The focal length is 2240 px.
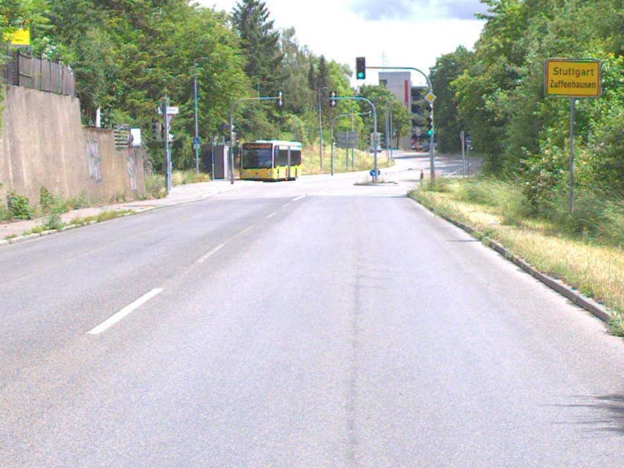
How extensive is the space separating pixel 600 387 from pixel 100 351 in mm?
4089

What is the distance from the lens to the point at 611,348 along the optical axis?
56.0 ft

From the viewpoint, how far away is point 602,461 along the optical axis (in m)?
11.1

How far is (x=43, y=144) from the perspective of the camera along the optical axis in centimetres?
5940

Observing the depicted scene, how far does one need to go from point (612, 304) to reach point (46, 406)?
9089mm

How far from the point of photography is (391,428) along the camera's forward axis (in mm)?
12205

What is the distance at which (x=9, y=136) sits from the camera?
2050 inches

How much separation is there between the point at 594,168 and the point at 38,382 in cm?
3123

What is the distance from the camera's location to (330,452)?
36.6ft

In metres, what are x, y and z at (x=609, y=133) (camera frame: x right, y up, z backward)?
(6.43, 2.15, -48.22)

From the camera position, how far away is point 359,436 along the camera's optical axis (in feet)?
38.8

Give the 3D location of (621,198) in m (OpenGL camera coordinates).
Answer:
(5.34, 0.61, -38.55)

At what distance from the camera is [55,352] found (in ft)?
54.3

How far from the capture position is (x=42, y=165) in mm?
58823

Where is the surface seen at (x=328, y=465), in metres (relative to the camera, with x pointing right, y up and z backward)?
(0.08, -1.12, -10.94)

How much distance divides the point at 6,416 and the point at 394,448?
248 cm
